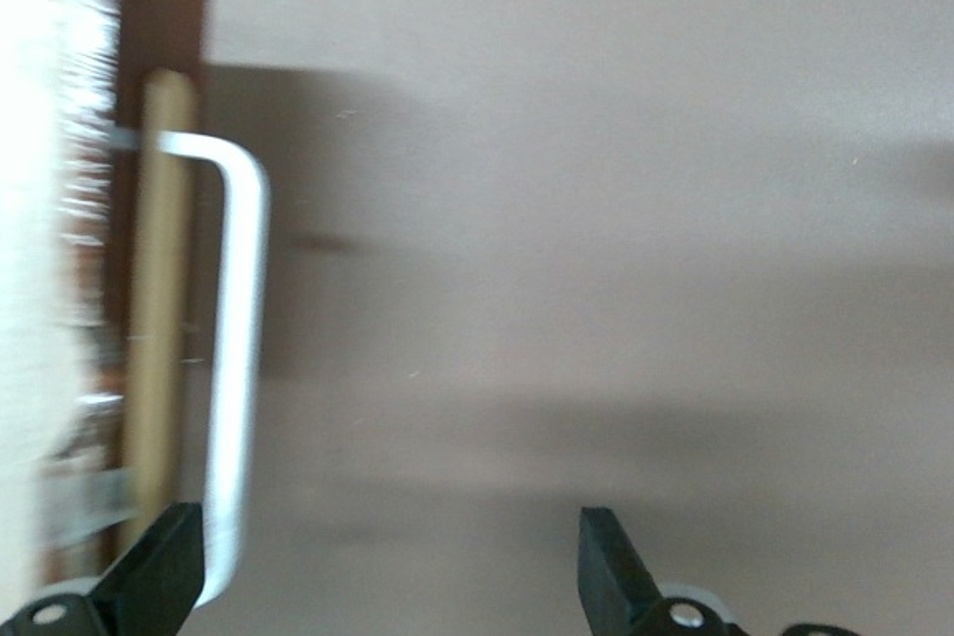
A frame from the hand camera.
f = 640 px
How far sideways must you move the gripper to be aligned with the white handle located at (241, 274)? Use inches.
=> left: 2.2
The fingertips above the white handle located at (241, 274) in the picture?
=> Nope
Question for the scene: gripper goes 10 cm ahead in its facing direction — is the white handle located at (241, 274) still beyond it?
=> Nope
